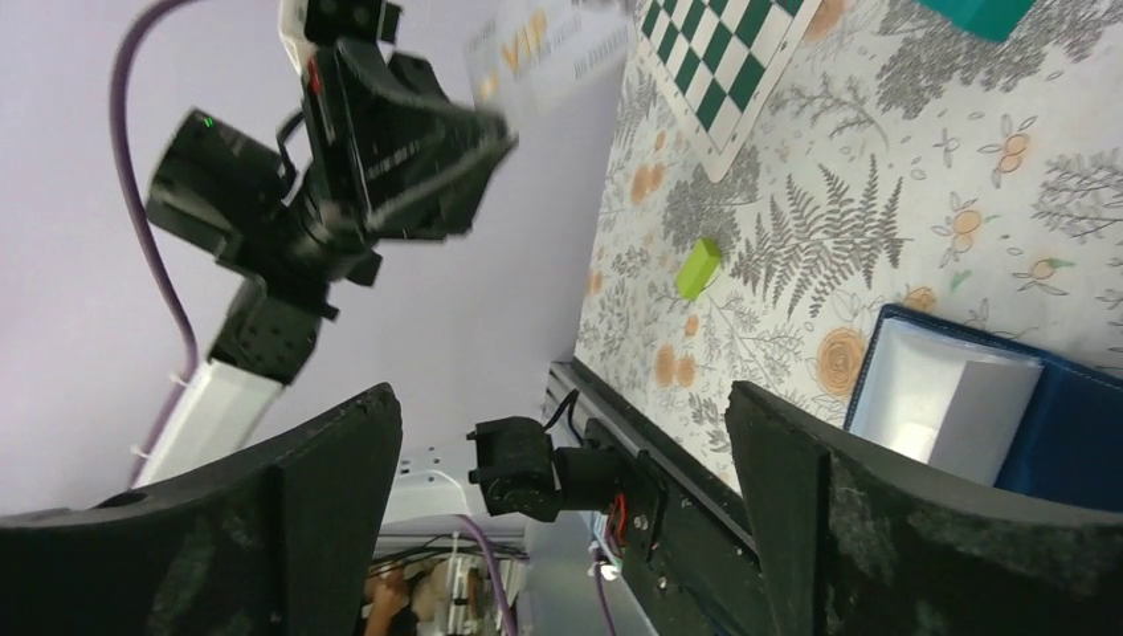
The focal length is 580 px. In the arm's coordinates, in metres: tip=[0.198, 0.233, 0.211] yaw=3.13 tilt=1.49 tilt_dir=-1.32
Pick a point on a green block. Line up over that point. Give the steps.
Green block: at (703, 259)
Going straight down, the gripper lands at: (1094, 444)
Gap right in the picture: about -0.212 m
Gap up in the picture: about 0.195 m
Picture right, in the arm's axes = (cos(yaw), sin(yaw)) = (cos(3.13), sin(3.13)) = (-1.000, 0.012)
Picture up, in the arm's axes = (-sin(yaw), cos(yaw)) = (-0.012, -1.000)
Move = gap right * picture right + gap up * picture up = -0.212 * (-1.000, 0.012) + 0.195 * (-0.012, -1.000) = (0.210, -0.198) m
Target = tip + move = (0.198, 0.233) + (0.210, -0.198) = (0.408, 0.035) m
Distance to move = sqrt(0.210^2 + (-0.198)^2) = 0.289 m
Lined up already (within 0.02 m)? 0.289 >= 0.02, so no
